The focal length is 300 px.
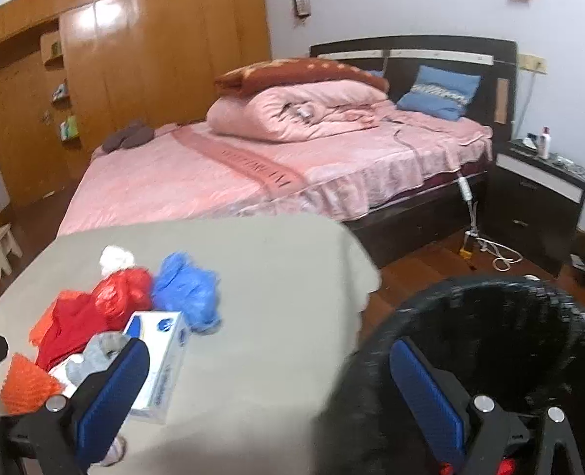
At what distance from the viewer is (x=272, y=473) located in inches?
6.06

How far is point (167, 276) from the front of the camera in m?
0.285

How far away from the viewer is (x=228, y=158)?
39.35 inches

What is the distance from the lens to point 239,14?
2.646 meters

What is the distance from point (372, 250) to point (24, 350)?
1022mm

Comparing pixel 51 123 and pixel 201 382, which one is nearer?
pixel 201 382

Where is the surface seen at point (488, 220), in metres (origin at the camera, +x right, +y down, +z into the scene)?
(0.964, -0.100, 1.244)

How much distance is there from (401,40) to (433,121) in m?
0.801

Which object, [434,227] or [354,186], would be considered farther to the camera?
[434,227]

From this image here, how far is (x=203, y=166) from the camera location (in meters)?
0.956

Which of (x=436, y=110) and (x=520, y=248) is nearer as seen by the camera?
(x=520, y=248)

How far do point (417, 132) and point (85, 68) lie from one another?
118.36 inches

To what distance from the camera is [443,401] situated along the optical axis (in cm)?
6.7

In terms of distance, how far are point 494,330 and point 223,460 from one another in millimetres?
296

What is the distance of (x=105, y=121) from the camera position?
2461 millimetres

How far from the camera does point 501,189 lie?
1.132 m

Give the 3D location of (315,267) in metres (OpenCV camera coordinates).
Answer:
(0.028, 0.035, 0.355)

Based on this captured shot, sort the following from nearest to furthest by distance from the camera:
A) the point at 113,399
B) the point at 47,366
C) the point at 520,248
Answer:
the point at 113,399 → the point at 47,366 → the point at 520,248

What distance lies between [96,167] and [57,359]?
1435 mm

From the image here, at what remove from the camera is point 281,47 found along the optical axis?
2841 mm

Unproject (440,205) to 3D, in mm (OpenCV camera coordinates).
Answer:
(633, -147, 1167)

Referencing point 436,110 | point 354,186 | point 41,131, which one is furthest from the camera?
point 41,131

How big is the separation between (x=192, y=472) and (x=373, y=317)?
851 millimetres
